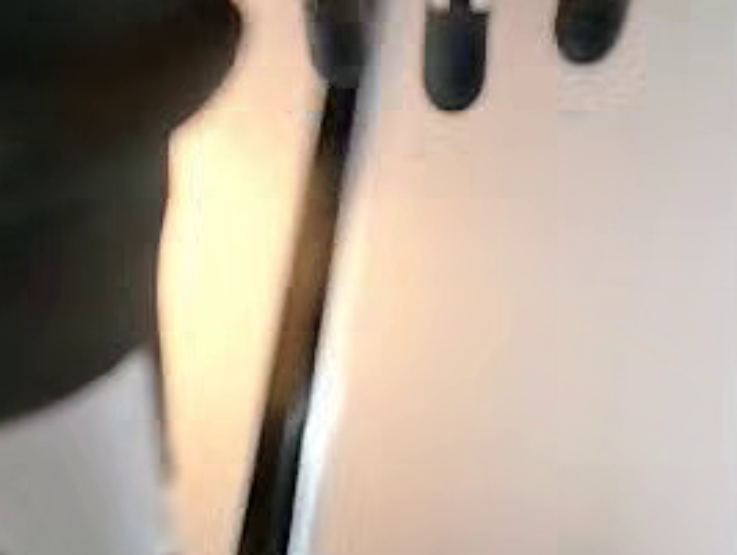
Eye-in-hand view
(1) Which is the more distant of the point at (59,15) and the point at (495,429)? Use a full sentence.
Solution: In this photo, of the point at (59,15) and the point at (495,429), the more distant one is the point at (495,429).
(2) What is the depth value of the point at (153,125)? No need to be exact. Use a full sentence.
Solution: The depth of the point at (153,125) is 8 cm.
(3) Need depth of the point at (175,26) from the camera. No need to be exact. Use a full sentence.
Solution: The point at (175,26) sits 8 cm from the camera.
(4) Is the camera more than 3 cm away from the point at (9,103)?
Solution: yes
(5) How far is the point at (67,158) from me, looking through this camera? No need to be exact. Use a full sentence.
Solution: Measured from the camera, the point at (67,158) is 8 cm away.
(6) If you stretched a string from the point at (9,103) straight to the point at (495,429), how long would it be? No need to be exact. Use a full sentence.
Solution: Measured in 3D, the distance from the point at (9,103) to the point at (495,429) is 69 cm.
